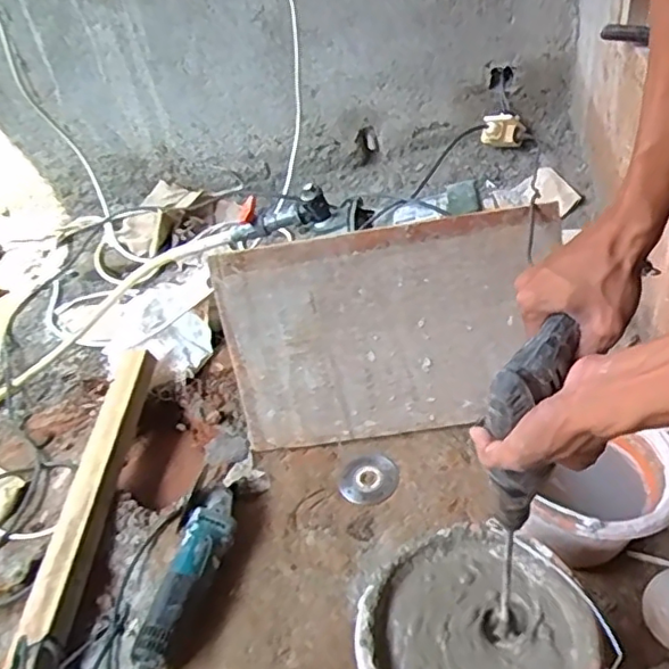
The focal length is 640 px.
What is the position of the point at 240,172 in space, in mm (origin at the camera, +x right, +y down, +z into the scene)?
(-238, -416, 1625)

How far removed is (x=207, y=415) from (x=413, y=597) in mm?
520

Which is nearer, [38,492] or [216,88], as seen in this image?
[38,492]

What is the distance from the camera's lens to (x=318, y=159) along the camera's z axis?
1584mm

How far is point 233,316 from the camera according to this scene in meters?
1.039

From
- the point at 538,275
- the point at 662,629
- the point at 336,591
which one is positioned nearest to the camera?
the point at 538,275

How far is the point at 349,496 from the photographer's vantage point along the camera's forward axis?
3.372ft

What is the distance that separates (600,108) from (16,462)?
1.273 m

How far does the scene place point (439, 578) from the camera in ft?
2.603

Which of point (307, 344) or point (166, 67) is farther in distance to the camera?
point (166, 67)

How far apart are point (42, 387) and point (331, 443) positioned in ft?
2.108

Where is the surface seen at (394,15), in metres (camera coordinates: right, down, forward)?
(0.130, -0.702, 1.342)

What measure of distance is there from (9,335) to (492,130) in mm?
1184

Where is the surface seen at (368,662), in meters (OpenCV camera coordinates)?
(0.038, 0.344, 0.718)

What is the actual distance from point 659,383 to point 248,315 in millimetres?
741

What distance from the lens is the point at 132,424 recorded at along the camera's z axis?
1.198 m

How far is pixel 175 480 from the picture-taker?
1.130 m

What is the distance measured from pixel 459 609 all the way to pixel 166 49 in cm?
126.2

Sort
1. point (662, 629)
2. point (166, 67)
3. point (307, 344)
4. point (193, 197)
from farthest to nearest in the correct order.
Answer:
point (193, 197), point (166, 67), point (307, 344), point (662, 629)

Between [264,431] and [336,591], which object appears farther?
[264,431]

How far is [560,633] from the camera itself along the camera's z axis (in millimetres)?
729

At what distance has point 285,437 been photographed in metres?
1.105

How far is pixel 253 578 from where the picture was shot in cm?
92.9
